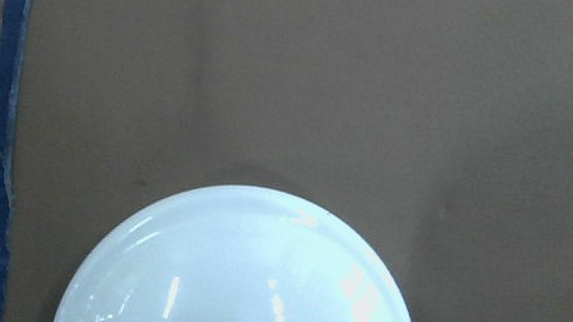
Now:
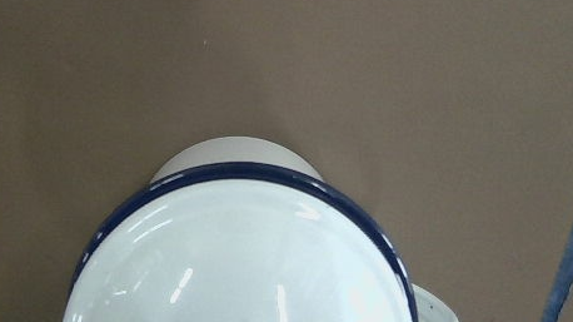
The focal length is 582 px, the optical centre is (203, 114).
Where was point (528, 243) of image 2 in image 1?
out of view
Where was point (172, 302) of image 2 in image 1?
moved
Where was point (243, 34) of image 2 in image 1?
out of view
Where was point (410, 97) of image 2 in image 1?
out of view
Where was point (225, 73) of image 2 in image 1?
out of view
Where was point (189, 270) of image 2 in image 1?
moved
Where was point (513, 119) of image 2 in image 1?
out of view
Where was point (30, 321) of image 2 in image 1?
out of view
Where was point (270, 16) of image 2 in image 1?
out of view
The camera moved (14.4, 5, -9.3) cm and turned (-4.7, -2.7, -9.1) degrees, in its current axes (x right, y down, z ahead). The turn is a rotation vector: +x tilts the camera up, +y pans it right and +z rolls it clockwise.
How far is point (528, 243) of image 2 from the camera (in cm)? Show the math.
Match in image 1: out of view, so can't triangulate
Estimated depth ≈ 27.7 cm
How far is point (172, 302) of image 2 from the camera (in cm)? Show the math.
Match in image 1: it moved, so can't triangulate
Estimated depth ≈ 15.3 cm
